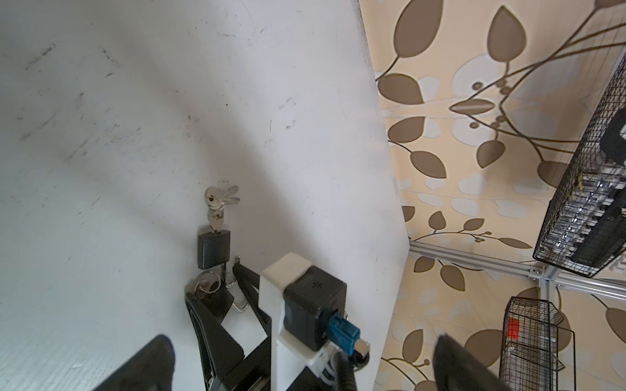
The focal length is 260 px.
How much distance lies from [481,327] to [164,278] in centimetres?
96.8

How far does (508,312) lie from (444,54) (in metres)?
0.682

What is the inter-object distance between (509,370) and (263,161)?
808 mm

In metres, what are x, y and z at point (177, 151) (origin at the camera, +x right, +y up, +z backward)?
(-0.111, 0.033, -0.208)

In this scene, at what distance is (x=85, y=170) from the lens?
15.9 centimetres

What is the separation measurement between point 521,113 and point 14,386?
72.2 cm

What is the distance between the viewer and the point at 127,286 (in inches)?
7.28

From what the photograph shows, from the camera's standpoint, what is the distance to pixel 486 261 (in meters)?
0.914

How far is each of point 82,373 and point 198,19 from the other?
25.9 cm

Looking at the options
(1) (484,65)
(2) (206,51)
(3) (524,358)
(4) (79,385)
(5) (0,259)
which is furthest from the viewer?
(3) (524,358)

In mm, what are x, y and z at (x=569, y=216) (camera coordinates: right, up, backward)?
(428, -34, -446)

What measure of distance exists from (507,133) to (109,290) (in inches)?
27.00

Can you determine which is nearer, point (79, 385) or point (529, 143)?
point (79, 385)

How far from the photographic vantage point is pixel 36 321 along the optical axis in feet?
0.477

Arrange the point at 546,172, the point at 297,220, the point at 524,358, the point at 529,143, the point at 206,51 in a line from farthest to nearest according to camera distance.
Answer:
1. the point at 524,358
2. the point at 546,172
3. the point at 529,143
4. the point at 297,220
5. the point at 206,51

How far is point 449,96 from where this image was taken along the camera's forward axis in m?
0.539

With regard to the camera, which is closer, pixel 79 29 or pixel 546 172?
pixel 79 29

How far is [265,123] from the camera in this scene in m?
0.288

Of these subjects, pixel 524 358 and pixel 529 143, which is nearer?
pixel 529 143

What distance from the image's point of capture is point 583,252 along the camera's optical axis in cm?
47.9

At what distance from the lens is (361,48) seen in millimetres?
470

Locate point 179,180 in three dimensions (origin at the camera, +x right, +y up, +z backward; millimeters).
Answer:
(-112, 11, -212)

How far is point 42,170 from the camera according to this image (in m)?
0.143
